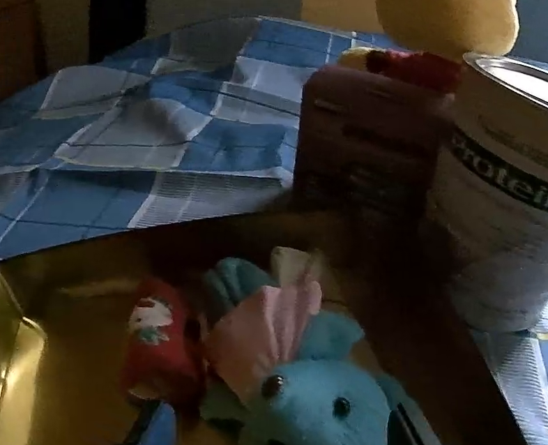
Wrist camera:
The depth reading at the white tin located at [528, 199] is 21.6cm.
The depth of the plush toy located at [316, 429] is 15.3cm.
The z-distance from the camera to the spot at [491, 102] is 21.5cm.
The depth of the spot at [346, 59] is 37.2cm.
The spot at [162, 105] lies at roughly 54.8cm from the camera.
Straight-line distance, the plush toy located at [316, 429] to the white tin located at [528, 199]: 17.4cm.
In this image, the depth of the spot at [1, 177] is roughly 44.8cm.
